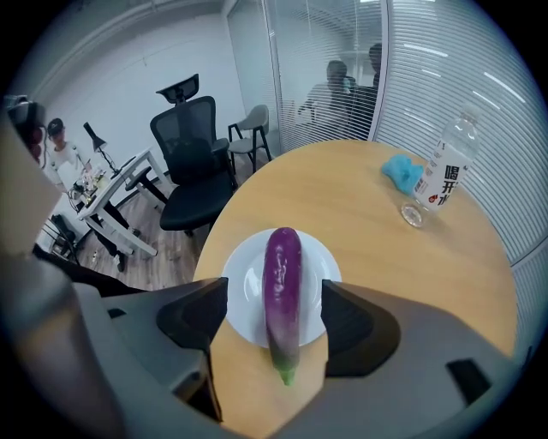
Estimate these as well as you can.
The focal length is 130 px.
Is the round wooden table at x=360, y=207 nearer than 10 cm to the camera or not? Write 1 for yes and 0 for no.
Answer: 0
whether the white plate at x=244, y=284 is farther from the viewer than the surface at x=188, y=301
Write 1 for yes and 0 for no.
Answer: 1
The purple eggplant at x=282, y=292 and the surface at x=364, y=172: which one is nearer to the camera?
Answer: purple eggplant at x=282, y=292
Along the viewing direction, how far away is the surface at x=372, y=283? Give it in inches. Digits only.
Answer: 5.5
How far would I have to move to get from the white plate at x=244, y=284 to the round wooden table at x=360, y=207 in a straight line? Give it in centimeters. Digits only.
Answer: 24.5
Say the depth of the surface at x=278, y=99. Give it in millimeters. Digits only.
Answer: 1075
